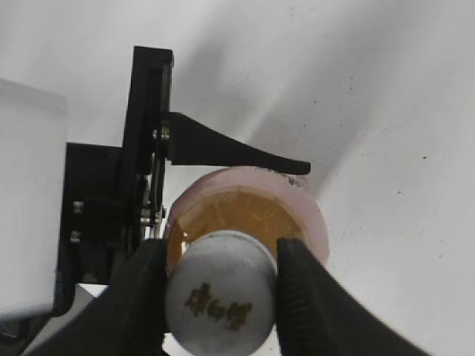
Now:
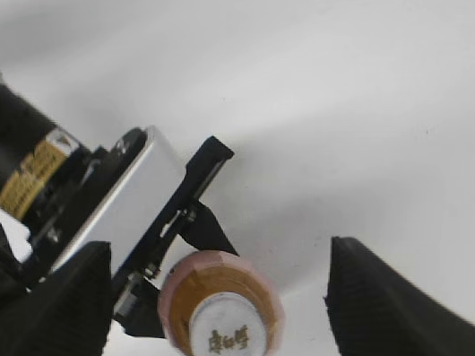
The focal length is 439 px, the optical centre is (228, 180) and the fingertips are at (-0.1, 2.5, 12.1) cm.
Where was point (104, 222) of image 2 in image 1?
out of view
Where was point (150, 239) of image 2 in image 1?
[127, 191]
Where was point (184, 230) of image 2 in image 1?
[163, 152]
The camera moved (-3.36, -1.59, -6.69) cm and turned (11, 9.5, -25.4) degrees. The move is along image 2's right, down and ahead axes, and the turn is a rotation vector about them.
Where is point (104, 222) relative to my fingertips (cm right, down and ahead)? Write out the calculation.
Same point in image 1: out of view, so can't triangulate
Depth by eye ≈ 18.5 cm
Right of the camera = (x − centre x) × depth / focal length = (104 − 228) × 18.5 / 439 = -5.2 cm
Down from the camera = (y − centre y) × depth / focal length = (222 − 180) × 18.5 / 439 = 1.8 cm
Offset = (right, down, depth) − fingertips = (-5.2, 1.8, 18.5) − (-0.1, 2.5, 12.1) = (-5.1, -0.7, 6.4) cm
If I closed now, would that point be between the fingertips? no
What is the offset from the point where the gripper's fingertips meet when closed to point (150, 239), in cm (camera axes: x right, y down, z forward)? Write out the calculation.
Same point in image 1: (127, 191)
Lens distortion: small
Corrected for the turn = (127, 191) rotated by (-11, -9.5, 25.4) degrees = (33, 212)
Disparity in x = 33 − 150 = -117 px
Pixels from centre = 33 − 228 = -195 px
Depth = (focal length × move right − pixels from centre × move ahead) / disparity = (439 × (-3.36) − (-195) × (-6.69)) / (-117) = (-1475.04 − 1304.55) / (-117) = -2779.59 / (-117) = 23.8 cm
Right of the camera = (x − centre x) × depth / focal length = (150 − 228) × 23.8 / 439 = -4.2 cm
Down from the camera = (y − centre y) × depth / focal length = (239 − 180) × 23.8 / 439 = 3.2 cm
Offset = (right, down, depth) − fingertips = (-4.2, 3.2, 23.8) − (-0.1, 2.5, 12.1) = (-4.1, 0.7, 11.7) cm
If I closed now, would that point be between the fingertips? no
